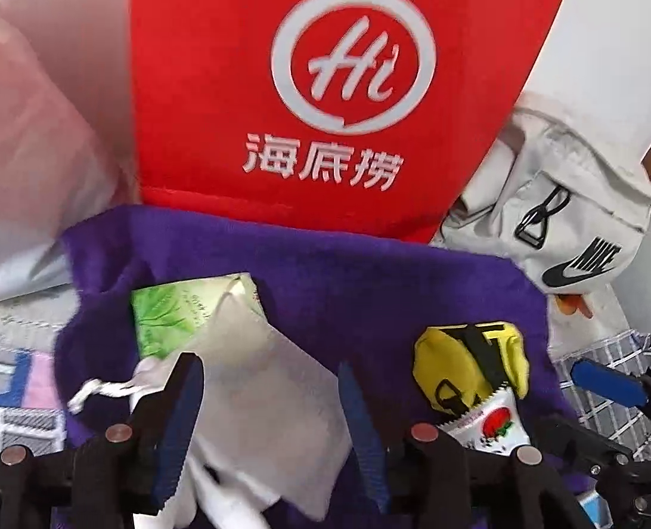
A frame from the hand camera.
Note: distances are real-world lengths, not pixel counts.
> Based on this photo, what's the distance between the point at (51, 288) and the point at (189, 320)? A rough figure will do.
~0.11 meters.
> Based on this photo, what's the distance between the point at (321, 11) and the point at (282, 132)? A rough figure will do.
~0.07 meters.
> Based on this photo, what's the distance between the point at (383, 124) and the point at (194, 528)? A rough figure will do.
~0.23 meters.
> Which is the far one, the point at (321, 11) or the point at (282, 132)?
The point at (282, 132).
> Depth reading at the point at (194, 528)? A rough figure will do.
~0.13 meters.
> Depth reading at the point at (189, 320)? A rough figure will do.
~0.19 meters.
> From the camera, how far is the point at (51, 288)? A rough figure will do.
~0.20 meters.
